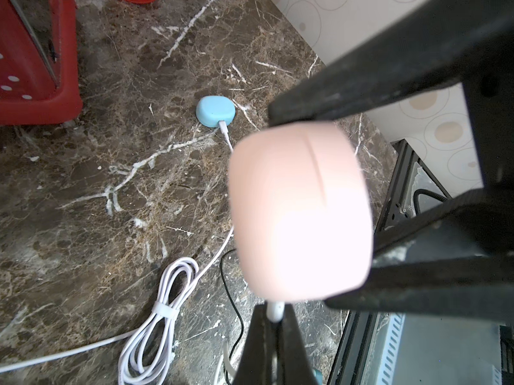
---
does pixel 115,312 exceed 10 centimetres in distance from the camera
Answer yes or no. yes
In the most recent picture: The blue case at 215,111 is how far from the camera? approx. 32.8 centimetres
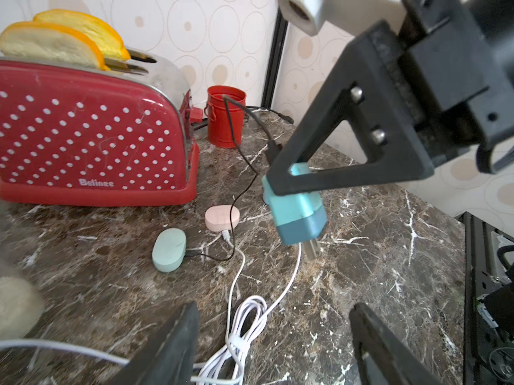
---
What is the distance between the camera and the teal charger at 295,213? approx. 13.1 centimetres
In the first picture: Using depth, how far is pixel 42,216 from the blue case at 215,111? approx. 22.8 centimetres
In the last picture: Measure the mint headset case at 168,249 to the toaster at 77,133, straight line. approx. 18.3 centimetres
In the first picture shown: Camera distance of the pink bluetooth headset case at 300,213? approx. 4.0 centimetres
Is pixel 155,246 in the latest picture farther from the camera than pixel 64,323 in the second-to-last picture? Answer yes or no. yes
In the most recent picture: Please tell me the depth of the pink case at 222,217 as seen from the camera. approx. 37.4 centimetres
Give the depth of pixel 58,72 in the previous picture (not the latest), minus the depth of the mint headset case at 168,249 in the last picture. -7.6 centimetres
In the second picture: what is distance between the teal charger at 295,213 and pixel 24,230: approx. 40.7 centimetres
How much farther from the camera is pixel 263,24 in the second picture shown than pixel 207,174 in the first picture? 34.4 centimetres
